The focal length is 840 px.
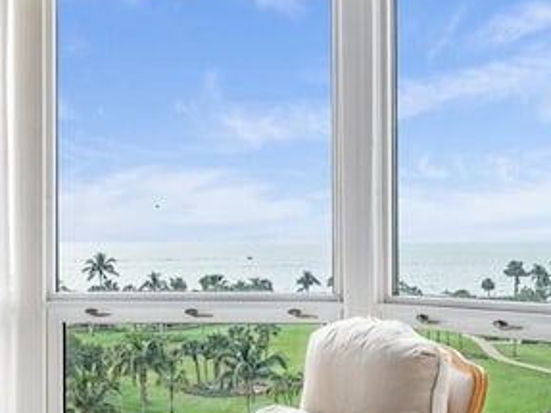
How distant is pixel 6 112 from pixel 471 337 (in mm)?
1924

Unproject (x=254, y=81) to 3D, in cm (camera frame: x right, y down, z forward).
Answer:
(-9, -48, 331)

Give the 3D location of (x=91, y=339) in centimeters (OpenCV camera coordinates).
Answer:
(-74, 53, 331)

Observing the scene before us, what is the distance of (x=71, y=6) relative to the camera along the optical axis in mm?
3363

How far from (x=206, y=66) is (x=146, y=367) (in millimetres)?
1213

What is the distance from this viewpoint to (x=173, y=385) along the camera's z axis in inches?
130

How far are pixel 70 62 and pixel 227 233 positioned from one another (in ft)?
3.08

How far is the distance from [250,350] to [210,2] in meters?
1.37

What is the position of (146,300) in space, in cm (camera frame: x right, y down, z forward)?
(-51, 37, 329)

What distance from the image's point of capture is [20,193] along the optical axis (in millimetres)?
3257

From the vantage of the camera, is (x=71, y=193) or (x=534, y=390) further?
(x=71, y=193)

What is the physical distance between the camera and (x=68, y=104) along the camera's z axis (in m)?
3.35

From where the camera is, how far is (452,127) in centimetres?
303

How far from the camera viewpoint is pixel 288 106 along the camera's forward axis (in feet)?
10.8

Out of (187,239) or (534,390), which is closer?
(534,390)

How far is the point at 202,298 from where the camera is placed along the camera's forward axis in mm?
3277

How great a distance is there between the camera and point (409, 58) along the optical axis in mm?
3144

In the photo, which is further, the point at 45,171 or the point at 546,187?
the point at 45,171

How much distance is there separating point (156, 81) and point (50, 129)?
1.53 ft

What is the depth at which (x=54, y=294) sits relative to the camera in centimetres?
331

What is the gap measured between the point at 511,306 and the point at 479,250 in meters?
0.22
